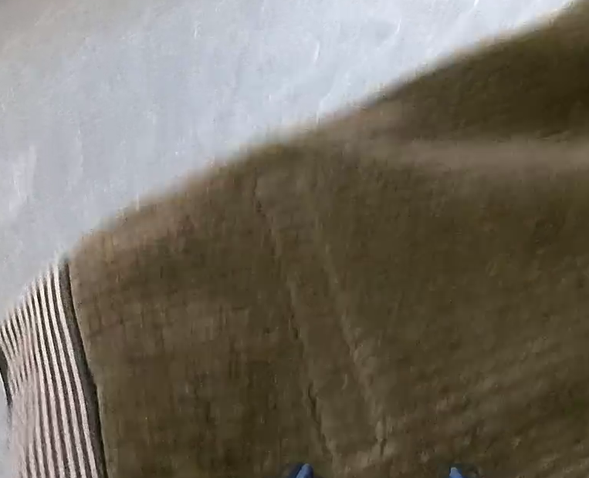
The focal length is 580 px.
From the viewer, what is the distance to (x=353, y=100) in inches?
11.45

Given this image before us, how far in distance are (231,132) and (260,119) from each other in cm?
1.6

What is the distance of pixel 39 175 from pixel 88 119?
0.158ft

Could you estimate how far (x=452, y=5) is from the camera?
0.321 metres

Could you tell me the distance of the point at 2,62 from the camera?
49.2 centimetres

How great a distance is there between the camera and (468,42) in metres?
0.295

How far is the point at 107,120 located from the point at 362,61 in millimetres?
160

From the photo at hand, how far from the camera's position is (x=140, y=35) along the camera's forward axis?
0.412 meters

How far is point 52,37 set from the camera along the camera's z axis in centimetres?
47.6

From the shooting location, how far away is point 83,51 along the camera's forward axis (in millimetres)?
431

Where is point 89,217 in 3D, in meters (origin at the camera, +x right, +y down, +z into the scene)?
(-0.110, -0.015, 0.301)

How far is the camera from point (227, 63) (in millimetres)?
345

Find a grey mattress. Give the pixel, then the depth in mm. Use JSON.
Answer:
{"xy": [245, 15], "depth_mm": 378}

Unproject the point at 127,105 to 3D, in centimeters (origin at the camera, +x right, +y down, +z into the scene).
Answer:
(-10.6, -8.7, 35.4)
